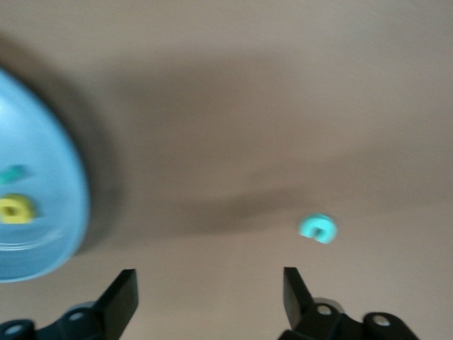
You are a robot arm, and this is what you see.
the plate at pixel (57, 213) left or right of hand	left
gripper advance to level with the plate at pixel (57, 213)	55 millimeters
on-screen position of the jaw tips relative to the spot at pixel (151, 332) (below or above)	above
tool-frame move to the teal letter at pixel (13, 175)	left 153 millimeters, up 57 millimeters and forward 47 millimeters
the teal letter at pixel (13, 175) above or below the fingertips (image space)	above
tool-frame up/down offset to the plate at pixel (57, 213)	up 25 millimeters
